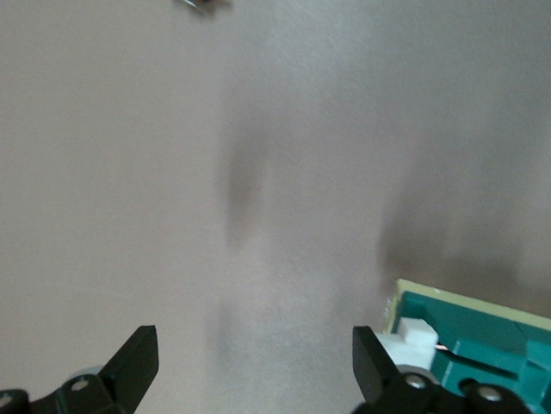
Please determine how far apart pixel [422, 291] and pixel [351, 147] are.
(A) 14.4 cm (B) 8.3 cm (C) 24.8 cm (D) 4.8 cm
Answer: B
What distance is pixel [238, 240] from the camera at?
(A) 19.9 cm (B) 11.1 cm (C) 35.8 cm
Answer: A
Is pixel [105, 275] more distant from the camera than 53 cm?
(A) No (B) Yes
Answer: A
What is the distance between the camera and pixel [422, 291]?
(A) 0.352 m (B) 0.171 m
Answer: B
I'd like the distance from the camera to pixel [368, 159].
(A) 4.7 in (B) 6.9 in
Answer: B
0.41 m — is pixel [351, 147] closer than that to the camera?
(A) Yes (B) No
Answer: A
